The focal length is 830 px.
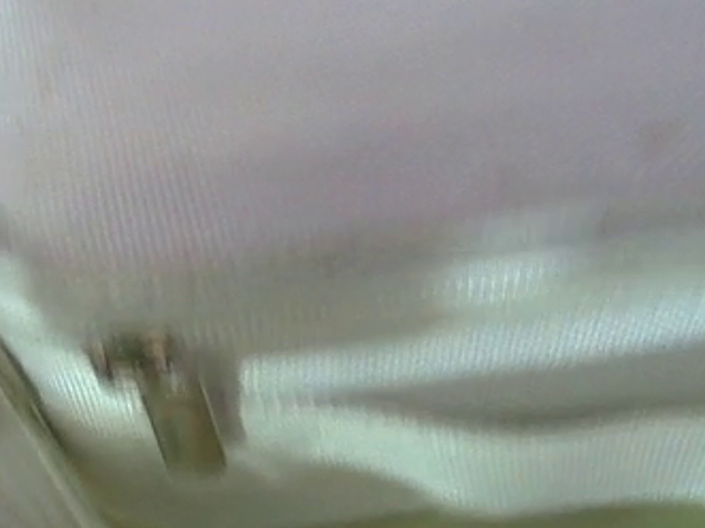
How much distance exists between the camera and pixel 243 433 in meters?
0.14

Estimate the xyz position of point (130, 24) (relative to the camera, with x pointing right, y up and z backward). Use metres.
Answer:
(-0.041, 0.044, -0.153)

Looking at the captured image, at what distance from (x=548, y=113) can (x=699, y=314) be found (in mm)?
42

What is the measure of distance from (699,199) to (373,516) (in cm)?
9.7

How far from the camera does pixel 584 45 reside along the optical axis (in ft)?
0.49

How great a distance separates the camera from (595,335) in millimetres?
141

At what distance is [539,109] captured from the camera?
0.14 m

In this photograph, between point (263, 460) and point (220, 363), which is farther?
point (263, 460)

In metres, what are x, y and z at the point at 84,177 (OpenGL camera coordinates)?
(-0.041, 0.013, -0.125)

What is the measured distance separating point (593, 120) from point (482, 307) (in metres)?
0.03

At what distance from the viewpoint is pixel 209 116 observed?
13.5 centimetres

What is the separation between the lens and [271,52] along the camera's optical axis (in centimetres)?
14.7

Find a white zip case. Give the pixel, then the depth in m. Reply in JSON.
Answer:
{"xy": [473, 130], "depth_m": 0.133}

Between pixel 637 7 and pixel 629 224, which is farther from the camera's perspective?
pixel 637 7

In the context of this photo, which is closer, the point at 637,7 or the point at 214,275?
the point at 214,275

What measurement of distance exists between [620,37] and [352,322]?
0.07 metres

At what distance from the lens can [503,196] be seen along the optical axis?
4.93 inches

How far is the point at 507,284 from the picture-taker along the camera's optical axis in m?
0.13
